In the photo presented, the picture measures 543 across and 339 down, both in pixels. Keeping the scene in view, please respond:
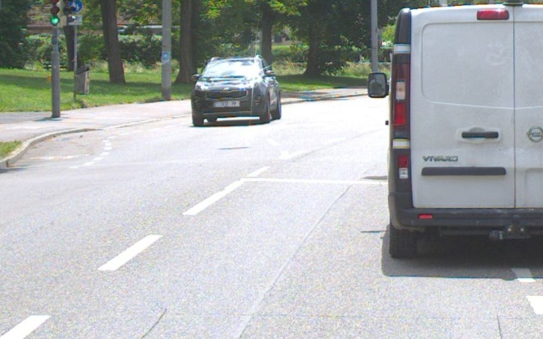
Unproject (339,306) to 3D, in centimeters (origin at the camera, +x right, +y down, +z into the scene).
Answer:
(42, 84, 1397)

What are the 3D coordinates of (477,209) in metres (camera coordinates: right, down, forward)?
(1.48, 0.29, 16.13)

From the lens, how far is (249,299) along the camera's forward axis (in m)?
14.2

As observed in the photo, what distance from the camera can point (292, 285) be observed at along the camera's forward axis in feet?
49.9

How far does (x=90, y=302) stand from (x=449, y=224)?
324cm

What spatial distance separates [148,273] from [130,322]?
2.96 m

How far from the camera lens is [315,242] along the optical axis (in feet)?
61.1

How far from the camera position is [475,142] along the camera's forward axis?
16.0m

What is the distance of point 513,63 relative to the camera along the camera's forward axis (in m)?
16.1

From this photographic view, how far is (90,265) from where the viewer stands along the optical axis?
1645 cm

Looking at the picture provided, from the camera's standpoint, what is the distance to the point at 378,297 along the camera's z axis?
14.5 metres

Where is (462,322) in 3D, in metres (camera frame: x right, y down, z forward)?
(1.13, 0.90, 13.25)

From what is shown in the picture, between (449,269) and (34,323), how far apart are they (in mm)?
4705

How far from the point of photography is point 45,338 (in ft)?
39.8

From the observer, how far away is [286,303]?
13944 millimetres

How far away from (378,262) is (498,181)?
1.29 meters
